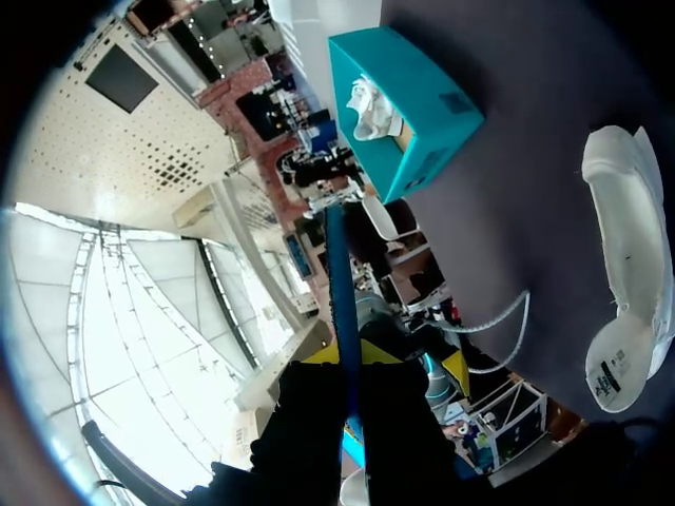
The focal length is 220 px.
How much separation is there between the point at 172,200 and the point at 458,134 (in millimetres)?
8332

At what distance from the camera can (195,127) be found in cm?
434.1

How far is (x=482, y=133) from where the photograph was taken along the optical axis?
11.16 inches

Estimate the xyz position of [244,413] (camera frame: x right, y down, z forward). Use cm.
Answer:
(-335.9, 476.5, 499.1)

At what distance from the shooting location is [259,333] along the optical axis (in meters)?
7.142

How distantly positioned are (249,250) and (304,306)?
8.925ft

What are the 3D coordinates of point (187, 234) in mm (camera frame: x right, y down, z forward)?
(-5855, -865, 6202)

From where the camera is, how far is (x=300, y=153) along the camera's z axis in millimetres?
5116

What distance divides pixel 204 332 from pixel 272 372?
255.1cm

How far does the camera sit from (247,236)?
6.586m

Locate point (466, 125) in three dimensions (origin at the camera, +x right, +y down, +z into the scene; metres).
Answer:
(0.177, -0.207, 0.267)

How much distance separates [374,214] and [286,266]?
6345 mm

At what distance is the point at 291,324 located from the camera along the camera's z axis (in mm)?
7311

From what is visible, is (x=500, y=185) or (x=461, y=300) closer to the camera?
(x=500, y=185)

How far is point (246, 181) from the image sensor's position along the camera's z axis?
5954mm

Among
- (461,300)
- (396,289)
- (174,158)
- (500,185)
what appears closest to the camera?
(500,185)

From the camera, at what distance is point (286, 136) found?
5688 mm

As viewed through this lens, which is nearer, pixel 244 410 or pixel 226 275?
pixel 244 410

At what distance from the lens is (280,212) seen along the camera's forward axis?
21.110 ft

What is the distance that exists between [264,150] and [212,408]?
321.99 inches

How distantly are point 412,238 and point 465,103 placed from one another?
1791 millimetres

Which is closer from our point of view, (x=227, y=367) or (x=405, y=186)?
(x=405, y=186)

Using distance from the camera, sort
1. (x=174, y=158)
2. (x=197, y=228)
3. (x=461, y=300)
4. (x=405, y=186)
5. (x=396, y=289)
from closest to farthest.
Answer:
(x=405, y=186) < (x=461, y=300) < (x=396, y=289) < (x=174, y=158) < (x=197, y=228)
